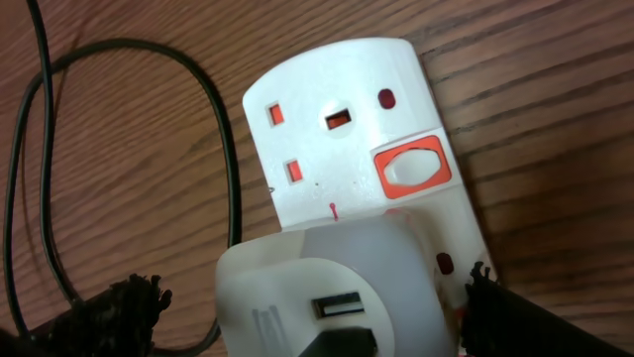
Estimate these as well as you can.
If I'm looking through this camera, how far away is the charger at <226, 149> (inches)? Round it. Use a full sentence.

In this image, the depth of the charger at <226, 149> is roughly 6 in.

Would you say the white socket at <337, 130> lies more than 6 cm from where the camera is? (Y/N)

Y

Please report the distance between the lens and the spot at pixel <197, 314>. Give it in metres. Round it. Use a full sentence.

Relative to the camera, the spot at pixel <197, 314> sits at a depth of 0.18 m.

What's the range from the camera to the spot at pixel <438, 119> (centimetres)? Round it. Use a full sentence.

Relative to the camera, the spot at pixel <438, 119> sits at a depth of 10 cm.

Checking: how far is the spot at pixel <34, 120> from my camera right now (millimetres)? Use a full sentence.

In this image, the depth of the spot at pixel <34, 120> is roughly 233 mm.

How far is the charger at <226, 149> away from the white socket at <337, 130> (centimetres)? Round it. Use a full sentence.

The charger at <226, 149> and the white socket at <337, 130> sit about 7 cm from each other.

